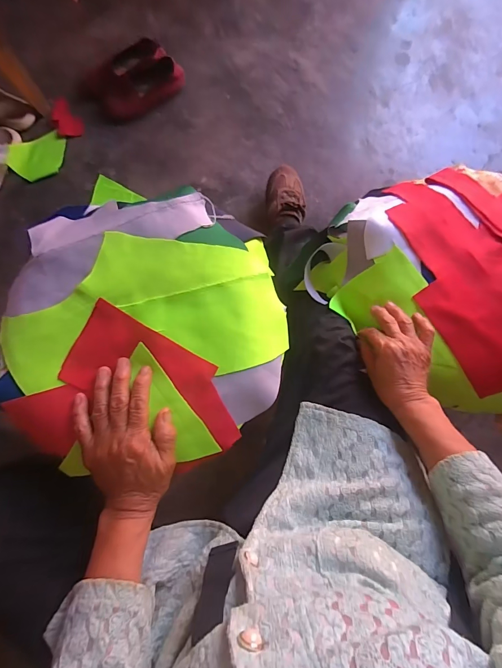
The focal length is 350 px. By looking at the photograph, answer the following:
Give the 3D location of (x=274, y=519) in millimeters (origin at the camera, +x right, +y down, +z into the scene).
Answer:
(27, 205, 391)

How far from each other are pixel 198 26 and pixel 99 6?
0.267 meters

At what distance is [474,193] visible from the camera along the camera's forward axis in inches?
21.03

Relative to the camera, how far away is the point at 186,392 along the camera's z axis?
39.2 centimetres

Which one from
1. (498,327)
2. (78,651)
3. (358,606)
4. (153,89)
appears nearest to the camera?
(358,606)

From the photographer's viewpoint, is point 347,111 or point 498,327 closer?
point 498,327

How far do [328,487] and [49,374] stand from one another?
34.1 cm

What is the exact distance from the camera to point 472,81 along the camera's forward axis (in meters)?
0.958

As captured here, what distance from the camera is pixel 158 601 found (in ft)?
1.245

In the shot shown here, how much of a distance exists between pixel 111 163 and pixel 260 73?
459mm

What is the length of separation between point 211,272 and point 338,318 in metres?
0.231

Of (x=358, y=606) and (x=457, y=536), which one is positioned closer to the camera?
(x=358, y=606)

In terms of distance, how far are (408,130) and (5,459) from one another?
4.246 feet

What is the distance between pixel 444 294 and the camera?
50.5 cm

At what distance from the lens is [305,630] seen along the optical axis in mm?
238

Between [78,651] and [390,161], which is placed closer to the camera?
[78,651]

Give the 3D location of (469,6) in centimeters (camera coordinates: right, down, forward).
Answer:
(60.8, -91.2, 98.3)

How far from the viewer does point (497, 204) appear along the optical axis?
0.535 m

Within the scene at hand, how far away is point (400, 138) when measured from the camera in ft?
3.019

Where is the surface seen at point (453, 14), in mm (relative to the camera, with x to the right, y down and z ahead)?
(556, -880, 972)

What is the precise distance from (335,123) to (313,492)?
0.907m

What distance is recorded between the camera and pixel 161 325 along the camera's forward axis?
0.394 m

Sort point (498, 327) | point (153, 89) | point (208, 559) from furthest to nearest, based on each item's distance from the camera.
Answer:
point (153, 89) > point (498, 327) > point (208, 559)
